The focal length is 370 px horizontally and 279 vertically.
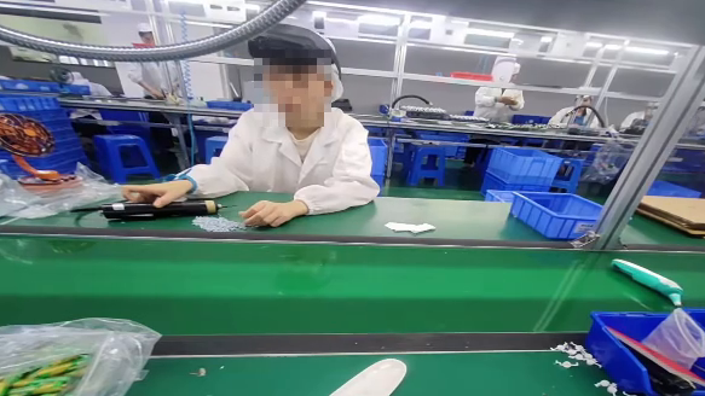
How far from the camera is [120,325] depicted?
33.6 centimetres

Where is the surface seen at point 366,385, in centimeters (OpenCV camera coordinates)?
(1.2, 23.3, 31.0)

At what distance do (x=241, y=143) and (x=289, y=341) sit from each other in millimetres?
824

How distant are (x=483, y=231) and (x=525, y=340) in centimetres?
60.2

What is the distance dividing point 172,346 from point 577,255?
2.490 feet

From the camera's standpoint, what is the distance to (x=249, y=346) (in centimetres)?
37.8

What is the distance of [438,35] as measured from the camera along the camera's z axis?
3312 mm

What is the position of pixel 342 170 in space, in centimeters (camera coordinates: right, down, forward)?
(-2.2, -8.6, 100.1)

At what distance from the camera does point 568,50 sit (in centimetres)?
347.9

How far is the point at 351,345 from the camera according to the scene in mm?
375

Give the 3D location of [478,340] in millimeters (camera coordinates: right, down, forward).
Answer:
(148, 219, 391)

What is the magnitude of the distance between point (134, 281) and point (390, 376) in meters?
0.766

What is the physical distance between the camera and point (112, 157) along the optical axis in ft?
10.396

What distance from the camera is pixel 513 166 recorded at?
3020 millimetres

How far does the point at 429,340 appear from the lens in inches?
15.30

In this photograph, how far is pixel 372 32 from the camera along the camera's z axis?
3.913 meters
